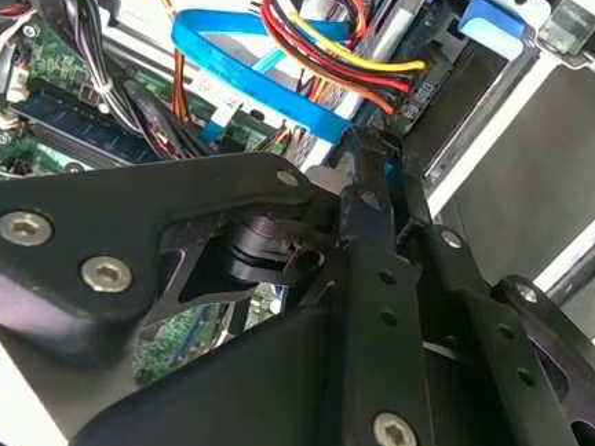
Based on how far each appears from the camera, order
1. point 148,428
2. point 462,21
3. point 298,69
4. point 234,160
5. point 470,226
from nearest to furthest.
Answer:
point 148,428
point 234,160
point 462,21
point 470,226
point 298,69

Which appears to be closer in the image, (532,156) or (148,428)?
(148,428)

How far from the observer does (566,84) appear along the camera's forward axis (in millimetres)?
236

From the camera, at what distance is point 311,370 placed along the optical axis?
7.6 centimetres

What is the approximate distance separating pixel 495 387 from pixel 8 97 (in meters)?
0.292

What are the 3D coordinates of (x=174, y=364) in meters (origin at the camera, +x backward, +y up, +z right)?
(-0.429, -0.107, -0.093)

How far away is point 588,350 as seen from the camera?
0.104 m

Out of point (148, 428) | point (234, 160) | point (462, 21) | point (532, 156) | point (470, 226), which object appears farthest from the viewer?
point (470, 226)

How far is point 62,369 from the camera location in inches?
2.71

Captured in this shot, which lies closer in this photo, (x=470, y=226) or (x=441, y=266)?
(x=441, y=266)

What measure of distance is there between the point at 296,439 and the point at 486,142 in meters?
0.115

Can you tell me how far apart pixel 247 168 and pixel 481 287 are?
54 mm

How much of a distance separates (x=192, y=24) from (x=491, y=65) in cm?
9.2

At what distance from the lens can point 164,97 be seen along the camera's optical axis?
314 millimetres

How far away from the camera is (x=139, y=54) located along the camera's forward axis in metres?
0.304

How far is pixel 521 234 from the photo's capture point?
223mm

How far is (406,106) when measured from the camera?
0.143 meters

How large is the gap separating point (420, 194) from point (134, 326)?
8.6 cm

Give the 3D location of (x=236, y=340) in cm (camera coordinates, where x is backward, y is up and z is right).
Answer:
(-7.6, -1.6, -0.8)

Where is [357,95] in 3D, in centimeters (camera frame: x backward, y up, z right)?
(-15.6, 3.7, 1.7)

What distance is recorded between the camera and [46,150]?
333 millimetres

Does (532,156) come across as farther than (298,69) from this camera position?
No

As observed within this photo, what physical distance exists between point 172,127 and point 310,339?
0.193 meters
